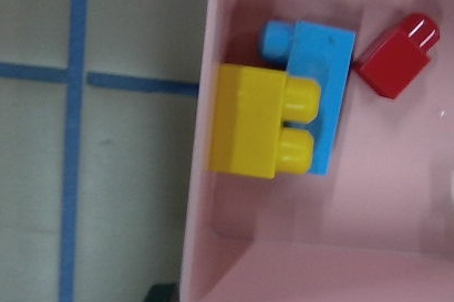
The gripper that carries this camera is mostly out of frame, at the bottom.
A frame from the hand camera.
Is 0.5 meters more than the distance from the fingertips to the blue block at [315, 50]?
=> Yep
